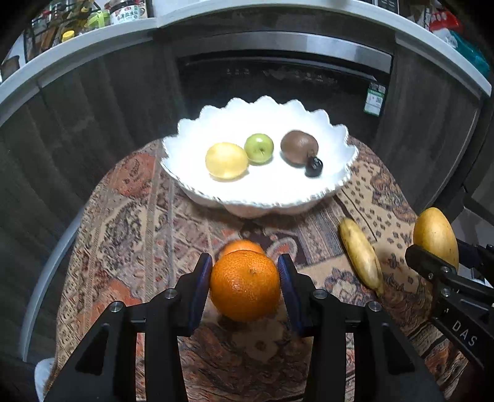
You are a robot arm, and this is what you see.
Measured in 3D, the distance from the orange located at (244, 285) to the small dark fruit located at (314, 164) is 21.8 cm.
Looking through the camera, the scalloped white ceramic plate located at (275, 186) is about 27.0 cm away.
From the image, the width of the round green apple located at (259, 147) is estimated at 4.4 cm.
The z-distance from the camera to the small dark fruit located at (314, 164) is 25.9 cm.
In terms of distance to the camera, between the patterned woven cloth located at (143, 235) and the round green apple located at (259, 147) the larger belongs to the round green apple.
